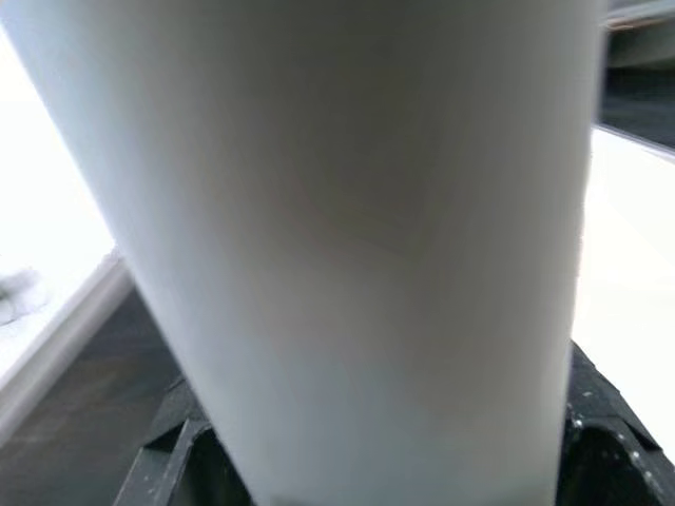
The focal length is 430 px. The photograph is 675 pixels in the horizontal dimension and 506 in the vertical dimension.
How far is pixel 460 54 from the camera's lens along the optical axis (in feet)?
0.142

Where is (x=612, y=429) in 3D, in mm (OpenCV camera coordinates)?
(39, 26, 60)

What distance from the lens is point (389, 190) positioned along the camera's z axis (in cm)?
4.7

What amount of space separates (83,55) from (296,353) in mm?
43

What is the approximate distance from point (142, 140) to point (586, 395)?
0.234ft

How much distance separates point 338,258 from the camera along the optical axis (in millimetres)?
50

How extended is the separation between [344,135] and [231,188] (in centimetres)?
1.4

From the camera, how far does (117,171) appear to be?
0.051m

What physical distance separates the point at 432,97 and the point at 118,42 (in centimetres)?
3.3

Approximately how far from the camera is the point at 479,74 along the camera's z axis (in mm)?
45

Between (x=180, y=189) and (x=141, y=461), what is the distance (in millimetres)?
40

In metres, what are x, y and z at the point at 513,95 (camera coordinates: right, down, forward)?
(0.019, -0.017, 0.046)

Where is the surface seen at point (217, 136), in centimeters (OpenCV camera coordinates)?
(-1.3, -1.2, 4.6)

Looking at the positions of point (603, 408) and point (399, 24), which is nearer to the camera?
point (399, 24)

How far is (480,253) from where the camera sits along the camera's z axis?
50 millimetres

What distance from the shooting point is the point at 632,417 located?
0.063 metres

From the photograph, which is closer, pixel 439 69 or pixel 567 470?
pixel 439 69

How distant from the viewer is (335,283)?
0.167ft

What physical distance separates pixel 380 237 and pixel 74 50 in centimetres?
3.9

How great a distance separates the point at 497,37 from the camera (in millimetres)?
43
